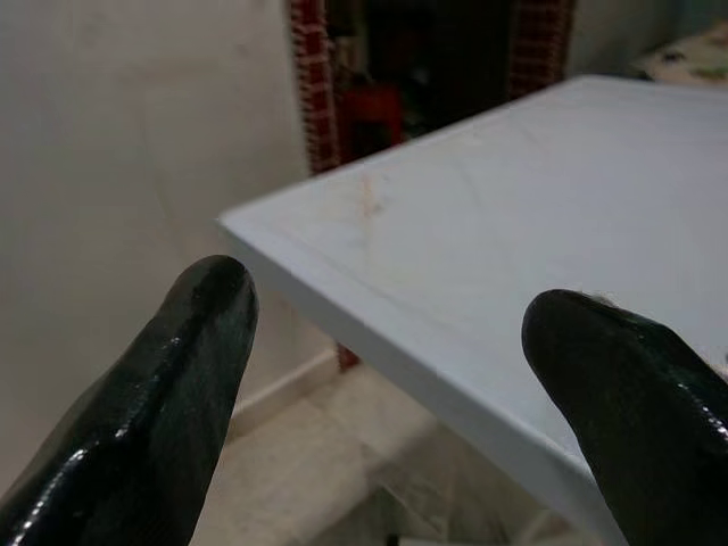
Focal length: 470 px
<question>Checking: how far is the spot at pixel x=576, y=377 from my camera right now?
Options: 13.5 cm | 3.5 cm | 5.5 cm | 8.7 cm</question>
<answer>8.7 cm</answer>
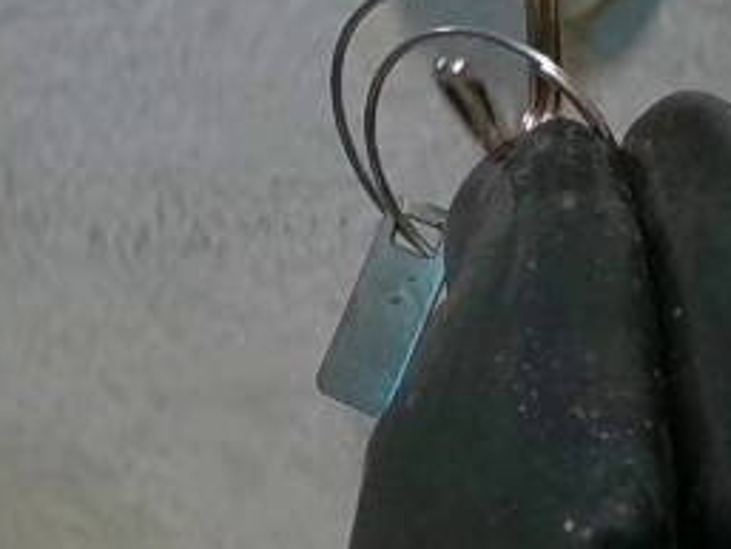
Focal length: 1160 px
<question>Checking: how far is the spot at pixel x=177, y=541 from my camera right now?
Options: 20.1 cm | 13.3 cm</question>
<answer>20.1 cm</answer>
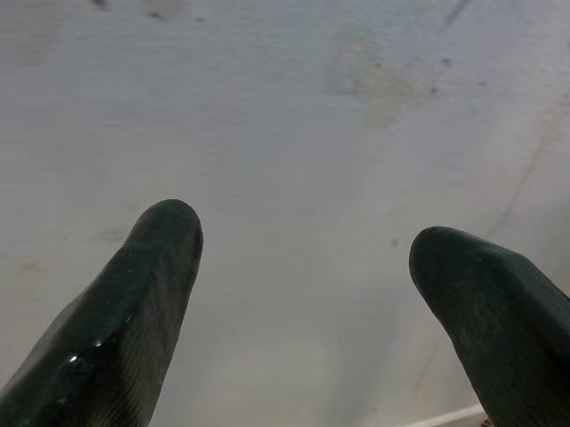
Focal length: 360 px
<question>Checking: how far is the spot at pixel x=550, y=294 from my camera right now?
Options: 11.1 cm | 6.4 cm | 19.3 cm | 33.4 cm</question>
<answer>6.4 cm</answer>
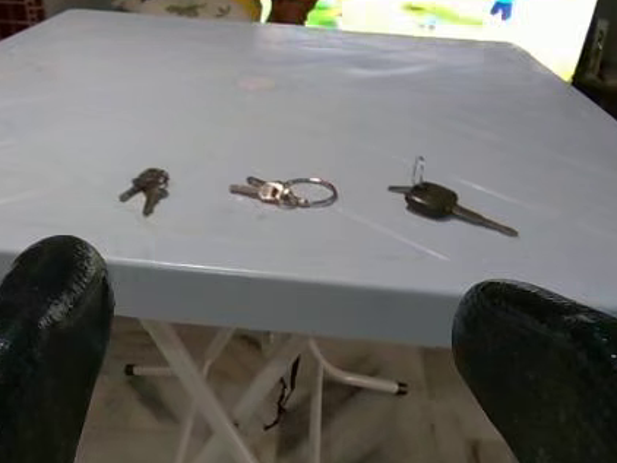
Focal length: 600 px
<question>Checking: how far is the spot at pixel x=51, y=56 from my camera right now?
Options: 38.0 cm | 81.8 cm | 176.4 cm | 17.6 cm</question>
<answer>81.8 cm</answer>
